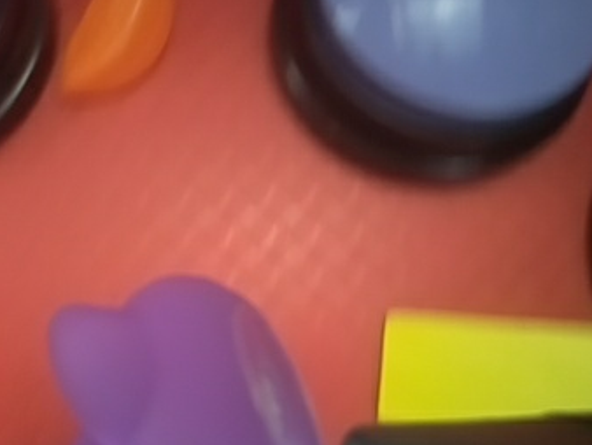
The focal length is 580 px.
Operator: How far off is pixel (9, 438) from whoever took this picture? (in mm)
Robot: 143 mm
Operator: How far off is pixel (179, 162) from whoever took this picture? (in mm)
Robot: 161 mm
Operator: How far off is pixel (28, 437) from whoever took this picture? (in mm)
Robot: 143 mm
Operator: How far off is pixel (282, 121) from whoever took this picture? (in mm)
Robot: 166 mm
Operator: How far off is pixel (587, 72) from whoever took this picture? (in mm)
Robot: 143 mm
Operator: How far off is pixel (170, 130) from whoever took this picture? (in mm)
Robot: 162 mm
